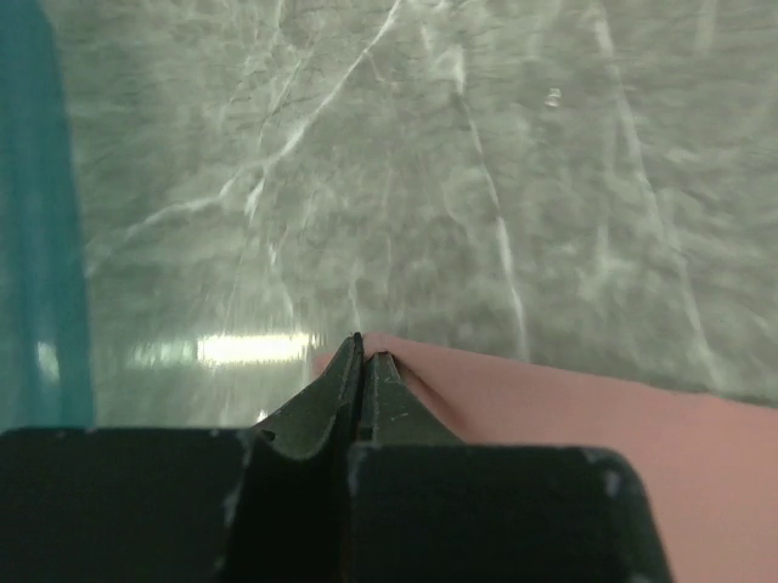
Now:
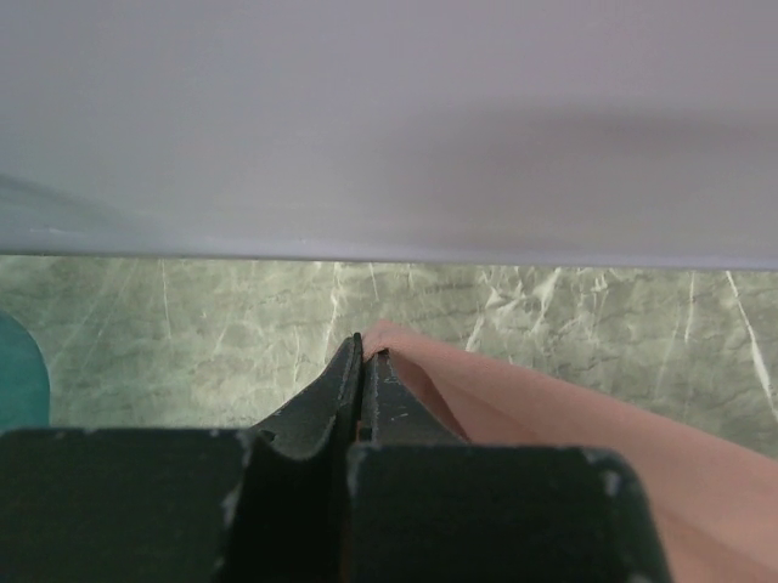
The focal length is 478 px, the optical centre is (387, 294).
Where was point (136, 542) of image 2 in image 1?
on the gripper
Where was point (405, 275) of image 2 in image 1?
out of view
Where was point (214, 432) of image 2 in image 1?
on the gripper
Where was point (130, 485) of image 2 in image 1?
on the gripper
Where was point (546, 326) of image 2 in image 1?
[449, 3]
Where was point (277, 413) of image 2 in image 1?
on the gripper
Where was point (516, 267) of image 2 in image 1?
out of view
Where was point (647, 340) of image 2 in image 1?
[524, 16]
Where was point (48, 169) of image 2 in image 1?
out of view
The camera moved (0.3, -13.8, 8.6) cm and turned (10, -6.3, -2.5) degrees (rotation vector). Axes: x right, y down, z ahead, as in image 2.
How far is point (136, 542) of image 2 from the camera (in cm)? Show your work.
In image 1: it moves with the camera, so can't triangulate
Depth ~ 2.9 cm
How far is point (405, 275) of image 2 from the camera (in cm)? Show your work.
In image 1: out of view, so can't triangulate
Depth ~ 23.0 cm
